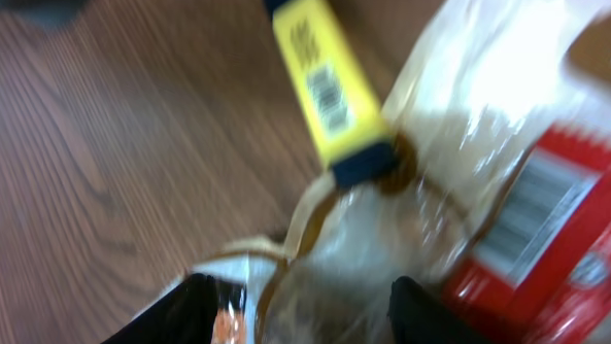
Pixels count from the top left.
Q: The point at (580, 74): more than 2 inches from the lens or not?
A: yep
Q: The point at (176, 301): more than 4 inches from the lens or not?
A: nope
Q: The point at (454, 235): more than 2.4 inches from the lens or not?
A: yep
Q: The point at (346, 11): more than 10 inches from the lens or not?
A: nope
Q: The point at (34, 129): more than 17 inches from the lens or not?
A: nope
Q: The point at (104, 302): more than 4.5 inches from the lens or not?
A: yep
